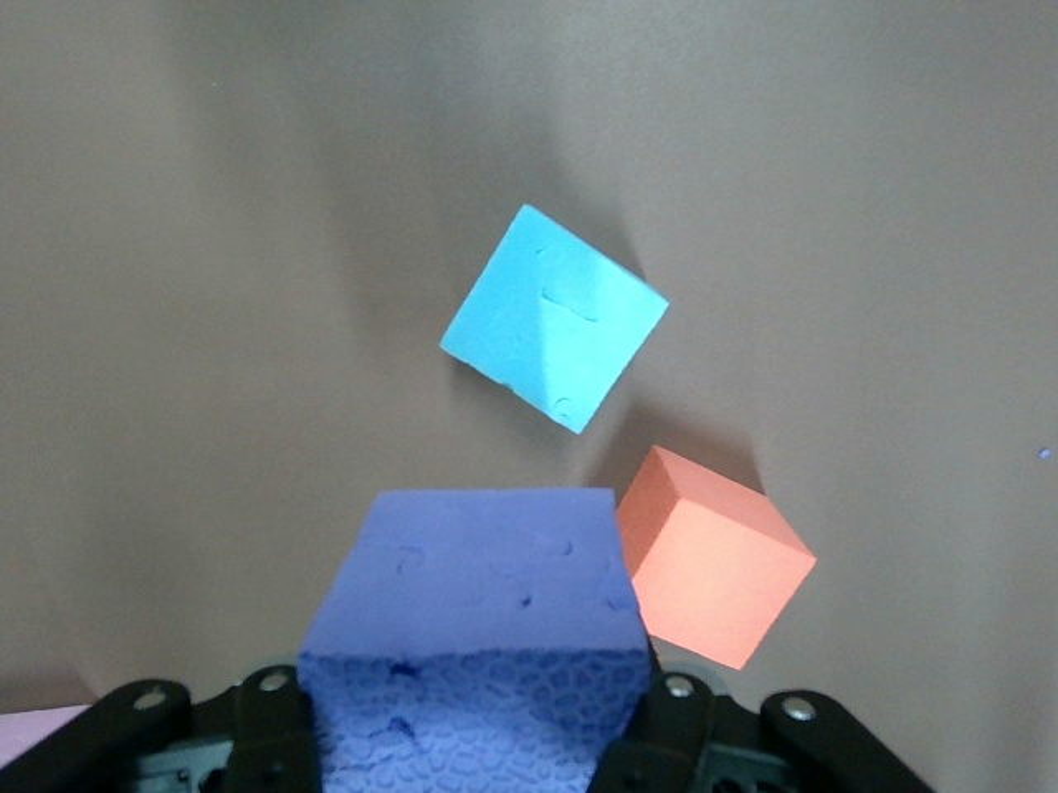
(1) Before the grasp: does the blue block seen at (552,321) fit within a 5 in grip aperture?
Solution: Yes
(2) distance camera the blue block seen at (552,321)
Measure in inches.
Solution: 8.9
